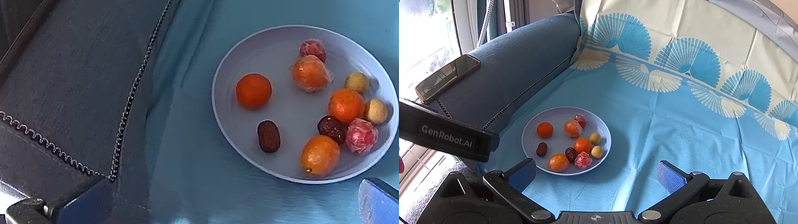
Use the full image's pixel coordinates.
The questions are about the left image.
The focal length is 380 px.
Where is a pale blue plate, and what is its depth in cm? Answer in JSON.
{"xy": [237, 74], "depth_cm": 40.4}
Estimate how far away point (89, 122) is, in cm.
28.1
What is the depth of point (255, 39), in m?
0.424
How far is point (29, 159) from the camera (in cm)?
22.5
